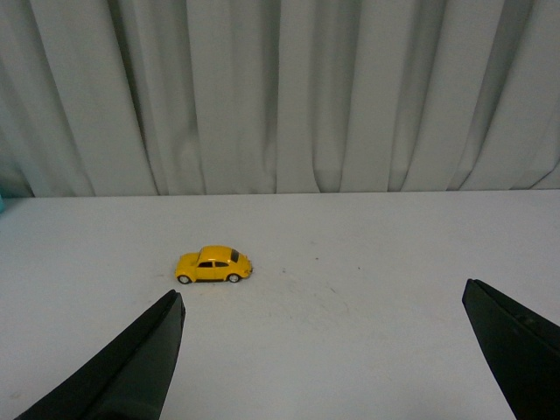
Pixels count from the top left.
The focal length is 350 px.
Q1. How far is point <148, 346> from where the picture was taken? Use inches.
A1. It's roughly 3.1 in from the lens.

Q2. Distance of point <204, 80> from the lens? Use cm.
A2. Depth: 54.6 cm.

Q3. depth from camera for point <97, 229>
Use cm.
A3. Close to 63.4 cm.

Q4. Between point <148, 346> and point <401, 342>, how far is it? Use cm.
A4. Estimated: 38.0 cm.

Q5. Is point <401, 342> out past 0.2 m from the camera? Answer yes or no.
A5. yes

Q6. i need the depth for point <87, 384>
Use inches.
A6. Point <87, 384> sits about 2.6 in away.

